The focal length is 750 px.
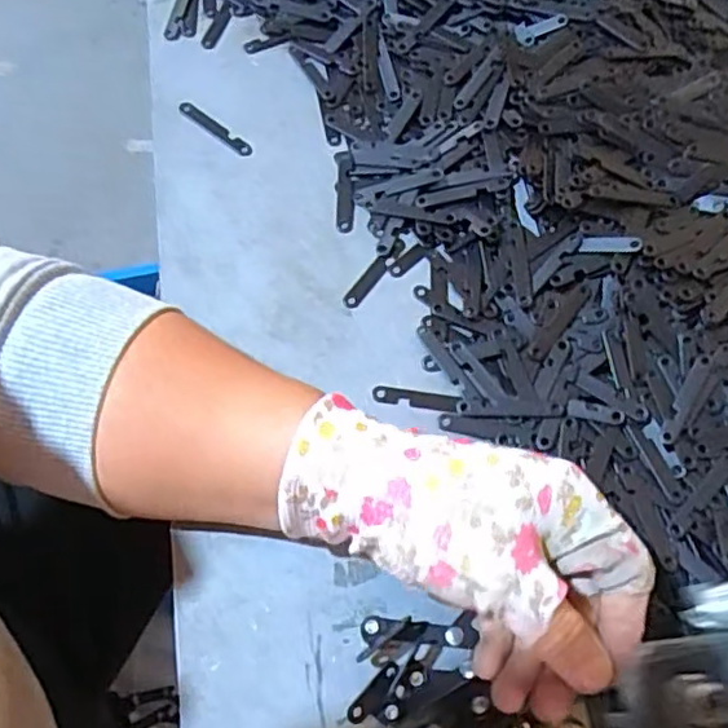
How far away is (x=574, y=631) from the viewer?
0.27 metres

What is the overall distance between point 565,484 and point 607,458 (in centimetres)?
9.7

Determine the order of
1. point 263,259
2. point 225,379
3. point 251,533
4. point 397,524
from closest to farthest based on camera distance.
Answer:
point 397,524
point 225,379
point 251,533
point 263,259

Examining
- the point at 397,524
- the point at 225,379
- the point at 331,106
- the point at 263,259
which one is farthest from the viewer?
the point at 331,106

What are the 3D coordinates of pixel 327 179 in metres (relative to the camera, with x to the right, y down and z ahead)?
(-0.021, -0.105, 0.425)

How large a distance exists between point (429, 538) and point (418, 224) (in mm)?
199

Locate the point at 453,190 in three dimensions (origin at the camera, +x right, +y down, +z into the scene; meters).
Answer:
(0.049, -0.096, 0.415)

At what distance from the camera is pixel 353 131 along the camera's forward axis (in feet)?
1.48

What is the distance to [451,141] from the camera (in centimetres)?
42.7

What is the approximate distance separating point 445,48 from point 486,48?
25 millimetres

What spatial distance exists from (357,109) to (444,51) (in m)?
0.06

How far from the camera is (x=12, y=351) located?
0.30m

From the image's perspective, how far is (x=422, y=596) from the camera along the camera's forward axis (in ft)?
1.12

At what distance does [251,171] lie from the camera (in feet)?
1.41

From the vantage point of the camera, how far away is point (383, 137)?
0.44 metres

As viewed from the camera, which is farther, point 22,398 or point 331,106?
point 331,106

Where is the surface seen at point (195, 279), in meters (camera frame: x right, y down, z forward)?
(-0.089, -0.045, 0.396)

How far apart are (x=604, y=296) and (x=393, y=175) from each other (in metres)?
0.13

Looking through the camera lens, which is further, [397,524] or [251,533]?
[251,533]

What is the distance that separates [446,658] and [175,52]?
375mm

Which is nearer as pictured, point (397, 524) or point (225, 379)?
point (397, 524)

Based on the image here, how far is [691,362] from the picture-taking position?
38.0 centimetres

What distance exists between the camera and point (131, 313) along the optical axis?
12.25 inches
